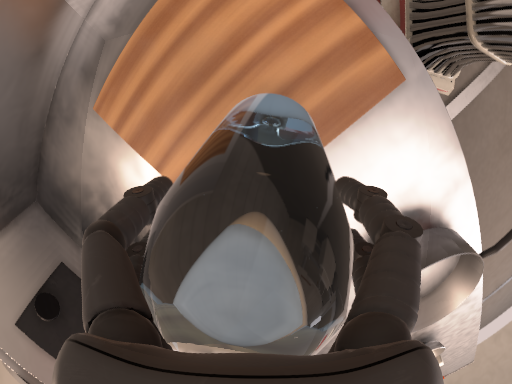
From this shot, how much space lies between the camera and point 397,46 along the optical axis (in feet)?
0.684

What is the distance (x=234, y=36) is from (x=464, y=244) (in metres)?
0.498

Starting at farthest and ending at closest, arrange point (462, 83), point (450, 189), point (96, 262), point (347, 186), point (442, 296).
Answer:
point (462, 83), point (442, 296), point (450, 189), point (347, 186), point (96, 262)

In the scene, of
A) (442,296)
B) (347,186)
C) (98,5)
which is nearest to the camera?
(347,186)

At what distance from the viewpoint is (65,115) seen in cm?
30.7

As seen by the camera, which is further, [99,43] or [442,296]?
[442,296]

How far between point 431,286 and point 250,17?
0.680 meters

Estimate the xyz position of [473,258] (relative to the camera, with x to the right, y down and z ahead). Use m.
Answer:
(0.470, 0.144, 0.302)

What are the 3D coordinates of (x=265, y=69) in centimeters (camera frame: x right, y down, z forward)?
(1.1, -14.4, 23.4)

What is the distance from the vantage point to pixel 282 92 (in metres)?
0.246

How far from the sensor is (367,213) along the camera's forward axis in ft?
0.303

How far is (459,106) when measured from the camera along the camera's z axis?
0.880m

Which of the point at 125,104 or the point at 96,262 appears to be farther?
the point at 125,104

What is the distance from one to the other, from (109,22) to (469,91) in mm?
1687

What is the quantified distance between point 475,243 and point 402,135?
0.391m

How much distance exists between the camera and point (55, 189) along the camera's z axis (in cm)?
40.7

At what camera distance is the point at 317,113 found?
253mm

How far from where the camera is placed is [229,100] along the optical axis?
25.8cm

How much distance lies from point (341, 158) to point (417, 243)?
25.4cm

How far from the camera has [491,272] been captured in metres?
1.553

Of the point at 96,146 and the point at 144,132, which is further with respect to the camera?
the point at 96,146

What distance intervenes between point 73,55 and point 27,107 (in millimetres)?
132

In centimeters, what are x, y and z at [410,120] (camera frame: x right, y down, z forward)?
(22.2, -10.3, 25.5)
